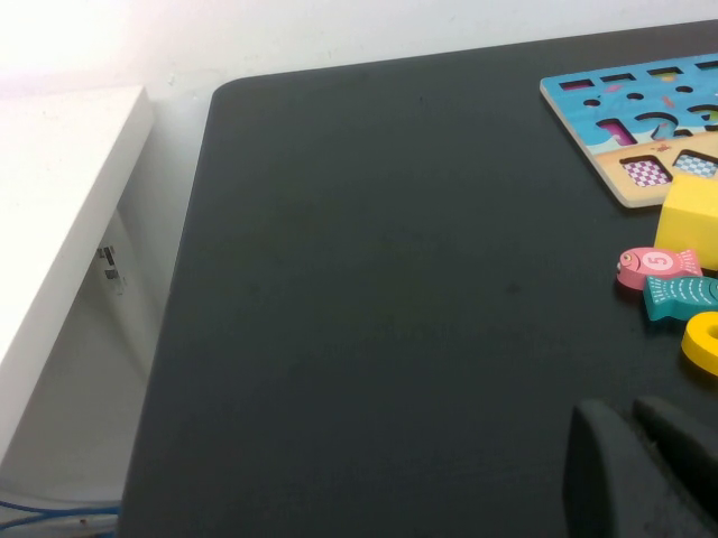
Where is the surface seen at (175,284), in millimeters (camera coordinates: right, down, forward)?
(-108, 5, 397)

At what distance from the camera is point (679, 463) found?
3.84 inches

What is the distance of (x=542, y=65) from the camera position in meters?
0.585

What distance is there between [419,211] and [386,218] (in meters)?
0.021

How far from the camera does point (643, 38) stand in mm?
609

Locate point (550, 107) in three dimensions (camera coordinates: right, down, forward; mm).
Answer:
(144, -129, 524)

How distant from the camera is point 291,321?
363 mm

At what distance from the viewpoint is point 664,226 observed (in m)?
0.362

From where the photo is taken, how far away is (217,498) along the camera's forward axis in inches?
11.09

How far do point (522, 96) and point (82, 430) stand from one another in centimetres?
67.9

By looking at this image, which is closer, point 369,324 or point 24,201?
point 369,324

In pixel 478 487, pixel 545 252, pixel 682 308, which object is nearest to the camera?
pixel 478 487

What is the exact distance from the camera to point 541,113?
519 mm

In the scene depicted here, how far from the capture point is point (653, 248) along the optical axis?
0.371 m

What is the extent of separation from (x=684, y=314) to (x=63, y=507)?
87.7cm

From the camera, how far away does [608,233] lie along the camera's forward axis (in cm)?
39.5

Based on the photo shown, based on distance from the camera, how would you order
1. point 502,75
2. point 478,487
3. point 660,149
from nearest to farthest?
point 478,487
point 660,149
point 502,75

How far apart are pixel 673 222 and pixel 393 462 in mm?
196

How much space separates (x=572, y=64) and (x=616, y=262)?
0.897 feet

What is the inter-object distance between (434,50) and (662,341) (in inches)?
15.68

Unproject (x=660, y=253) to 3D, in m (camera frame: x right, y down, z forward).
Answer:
(0.154, -0.011, 0.355)

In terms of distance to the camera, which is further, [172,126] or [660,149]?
[172,126]
